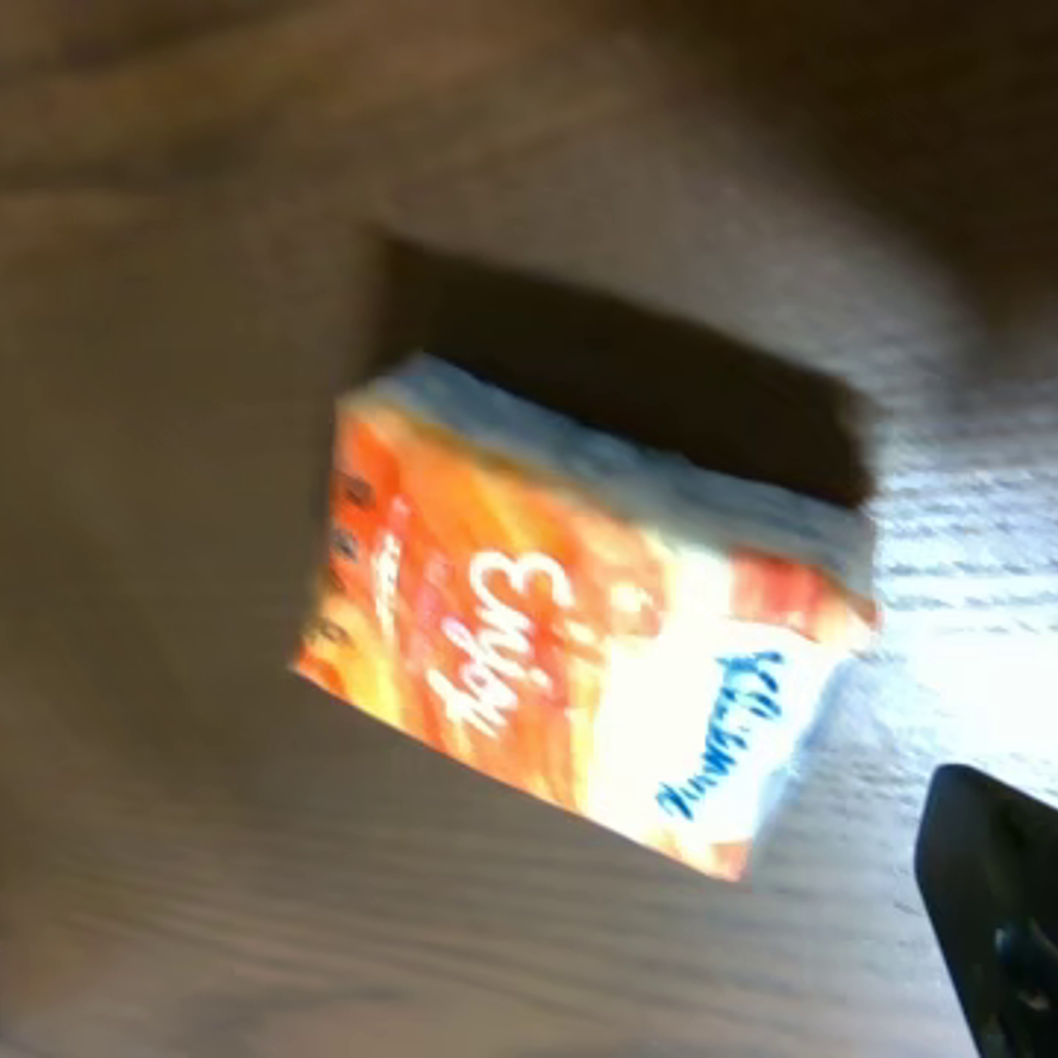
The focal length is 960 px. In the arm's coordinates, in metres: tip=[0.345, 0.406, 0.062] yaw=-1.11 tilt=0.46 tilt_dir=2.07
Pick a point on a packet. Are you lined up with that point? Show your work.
Packet: pixel (595, 615)
Spot straight below the gripper: (530, 699)
Offset right in the picture ≈ 0.008 m
Offset up in the picture ≈ 0.013 m
Picture right, in the arm's axes = (cos(yaw), sin(yaw)) = (cos(-1.11), sin(-1.11)) = (0.445, -0.896)
Picture up, in the arm's axes = (-sin(yaw), cos(yaw)) = (0.896, 0.445)
Move = offset right × picture right + offset up × picture up = 0.008 × (0.445, -0.896) + 0.013 × (0.896, 0.445) = (0.015, -0.001) m
New position = tip + move = (0.345, 0.406) + (0.015, -0.001) = (0.360, 0.405) m
Length of the move = √(0.015² + (-0.001)²) = 0.015 m
Lined up (within 0.02 m)? 0.015 < 0.02, so yes
